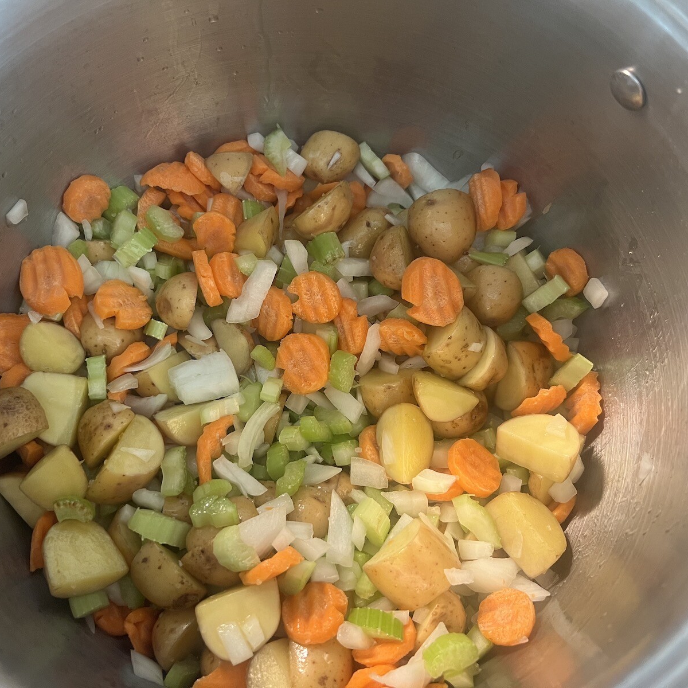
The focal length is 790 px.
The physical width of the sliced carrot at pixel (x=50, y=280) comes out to 1 in.
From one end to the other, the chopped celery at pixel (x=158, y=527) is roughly 1 in.
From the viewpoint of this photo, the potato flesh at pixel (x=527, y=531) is 13 in away.
